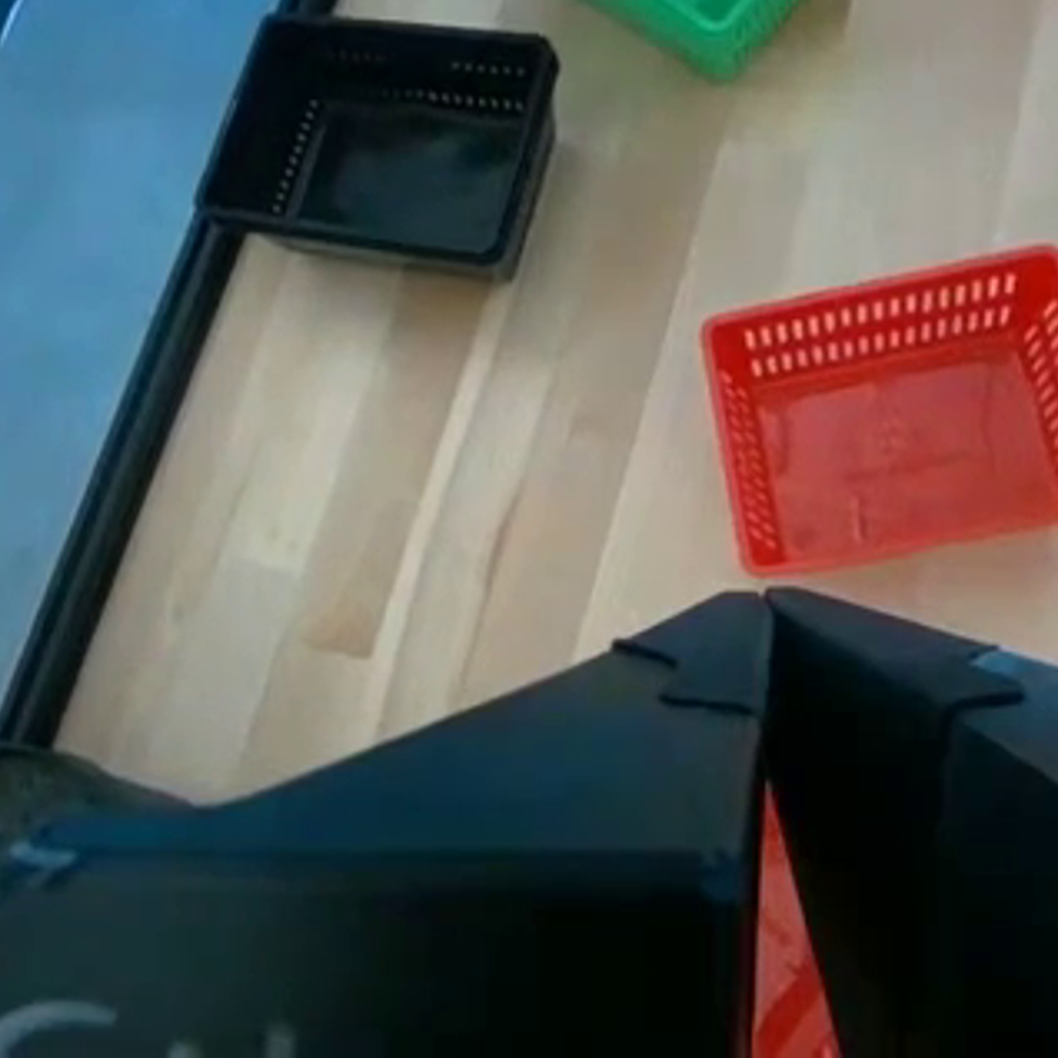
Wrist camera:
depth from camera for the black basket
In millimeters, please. 570 mm
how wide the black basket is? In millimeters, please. 161 mm
